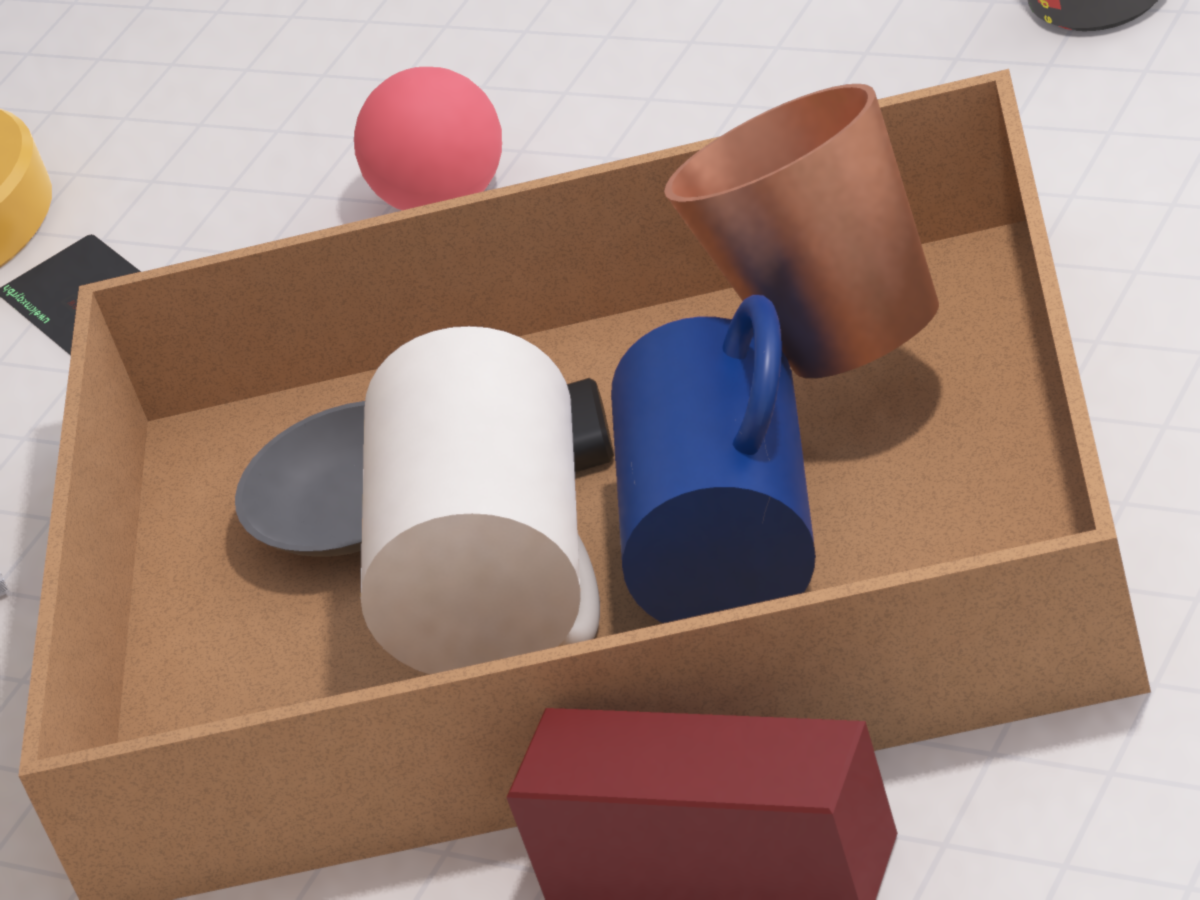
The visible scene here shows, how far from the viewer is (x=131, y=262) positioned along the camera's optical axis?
1702 mm

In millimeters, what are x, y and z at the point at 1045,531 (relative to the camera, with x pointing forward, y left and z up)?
(1395, -168, -31)

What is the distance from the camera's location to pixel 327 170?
67.71 inches

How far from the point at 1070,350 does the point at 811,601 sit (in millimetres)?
151

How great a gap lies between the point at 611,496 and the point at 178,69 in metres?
0.46

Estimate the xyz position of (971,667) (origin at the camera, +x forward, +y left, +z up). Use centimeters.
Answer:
(130.9, -13.2, -7.7)

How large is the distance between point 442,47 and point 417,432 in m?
0.46

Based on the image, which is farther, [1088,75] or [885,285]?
[1088,75]

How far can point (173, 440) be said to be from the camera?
1581 mm

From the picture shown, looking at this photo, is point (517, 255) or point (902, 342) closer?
point (902, 342)

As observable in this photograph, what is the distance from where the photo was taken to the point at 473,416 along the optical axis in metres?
1.36

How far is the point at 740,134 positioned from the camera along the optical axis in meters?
1.47

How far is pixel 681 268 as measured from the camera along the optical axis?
1.56m

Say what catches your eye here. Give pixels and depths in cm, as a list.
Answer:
- cup (814,227): 139.9 cm
- mug (471,504): 131.8 cm

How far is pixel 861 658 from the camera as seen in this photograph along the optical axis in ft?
4.28

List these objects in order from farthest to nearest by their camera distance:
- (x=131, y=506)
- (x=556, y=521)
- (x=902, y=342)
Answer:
(x=131, y=506) → (x=902, y=342) → (x=556, y=521)

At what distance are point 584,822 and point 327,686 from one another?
0.19 metres

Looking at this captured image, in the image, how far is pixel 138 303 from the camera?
5.111 ft
